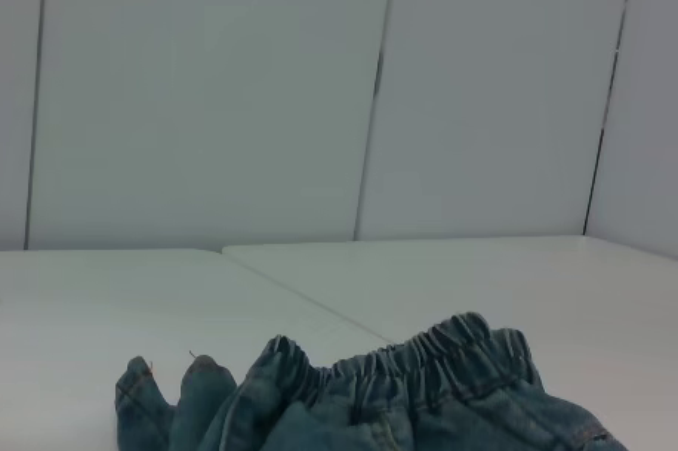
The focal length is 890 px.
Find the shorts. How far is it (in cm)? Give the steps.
Pixel: (443, 439)
Edges: (116, 419), (597, 419)
Size in pixels = 597 − 116 = 481 px
Real size ≈ 23.7 cm
Distance from the camera = focal length × real size / size in pixels = 890 × 23.7 / 481 = 43.9 cm
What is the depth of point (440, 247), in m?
1.054
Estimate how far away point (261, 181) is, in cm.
96.5
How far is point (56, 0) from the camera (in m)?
0.824
